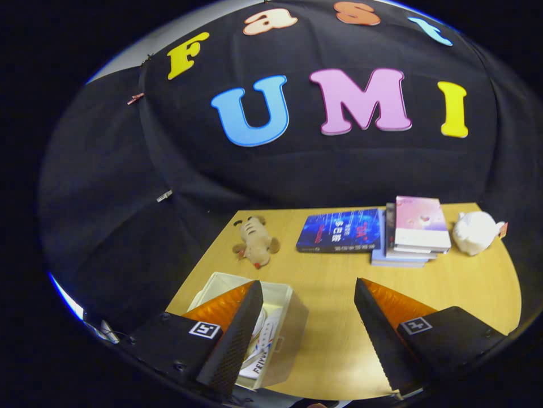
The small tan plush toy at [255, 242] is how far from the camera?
Along the camera's viewing axis, the small tan plush toy at [255, 242] is 62.0 cm out.
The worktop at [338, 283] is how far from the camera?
Along the camera's viewing axis, the worktop at [338, 283] is 43.0 cm out.
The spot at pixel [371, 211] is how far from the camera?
Along the camera's viewing axis, the spot at pixel [371, 211] is 56.3 cm out.
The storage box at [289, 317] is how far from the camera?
Along the camera's viewing axis, the storage box at [289, 317] is 27.5 cm out.
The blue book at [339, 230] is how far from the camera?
Along the camera's viewing axis, the blue book at [339, 230] is 54.5 cm out.
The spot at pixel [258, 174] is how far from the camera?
Along the camera's viewing axis, the spot at pixel [258, 174] is 86.0 cm out.
